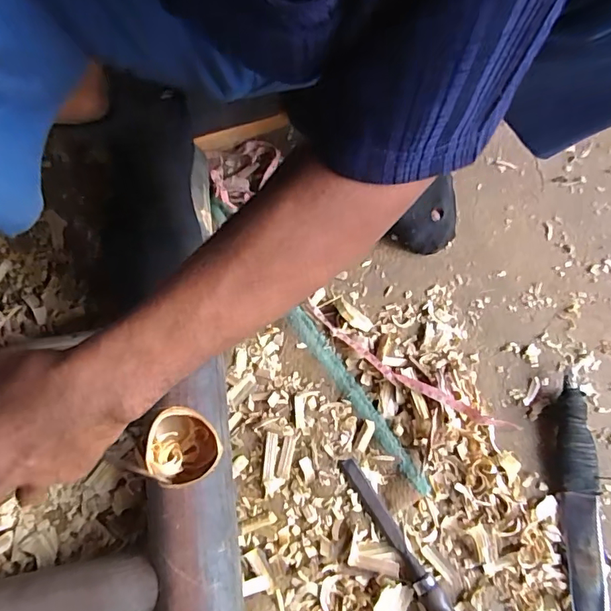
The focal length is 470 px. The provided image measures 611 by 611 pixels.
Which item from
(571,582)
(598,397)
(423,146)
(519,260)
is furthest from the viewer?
(519,260)

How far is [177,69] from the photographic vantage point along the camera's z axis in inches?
15.75

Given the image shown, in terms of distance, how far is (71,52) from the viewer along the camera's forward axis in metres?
0.325

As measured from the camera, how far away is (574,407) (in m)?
0.439

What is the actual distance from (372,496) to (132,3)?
1.340ft

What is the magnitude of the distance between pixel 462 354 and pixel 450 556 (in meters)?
0.206

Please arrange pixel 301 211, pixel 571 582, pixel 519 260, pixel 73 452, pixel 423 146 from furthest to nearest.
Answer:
pixel 519 260, pixel 571 582, pixel 73 452, pixel 301 211, pixel 423 146

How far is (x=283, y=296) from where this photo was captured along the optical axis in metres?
0.292

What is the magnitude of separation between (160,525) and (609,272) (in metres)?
0.536

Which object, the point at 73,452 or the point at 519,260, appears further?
the point at 519,260

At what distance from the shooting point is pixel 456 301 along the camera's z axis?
1.720 ft

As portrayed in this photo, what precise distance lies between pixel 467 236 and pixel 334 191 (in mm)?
344

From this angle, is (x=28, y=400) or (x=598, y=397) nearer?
(x=28, y=400)

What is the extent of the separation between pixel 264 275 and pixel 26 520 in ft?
1.205

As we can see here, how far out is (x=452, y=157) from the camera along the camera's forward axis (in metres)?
0.259

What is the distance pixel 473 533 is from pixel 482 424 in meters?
0.107

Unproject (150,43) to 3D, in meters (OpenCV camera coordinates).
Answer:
(-0.099, -0.166, 0.356)

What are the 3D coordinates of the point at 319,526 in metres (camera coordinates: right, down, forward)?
(0.015, 0.216, 0.427)

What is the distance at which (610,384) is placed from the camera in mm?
469

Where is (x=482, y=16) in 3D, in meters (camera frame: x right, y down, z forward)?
(0.068, -0.105, 0.194)

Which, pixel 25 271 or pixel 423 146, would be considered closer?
pixel 423 146

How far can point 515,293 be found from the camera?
1.713ft

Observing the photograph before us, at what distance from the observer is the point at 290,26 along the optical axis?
21.6cm
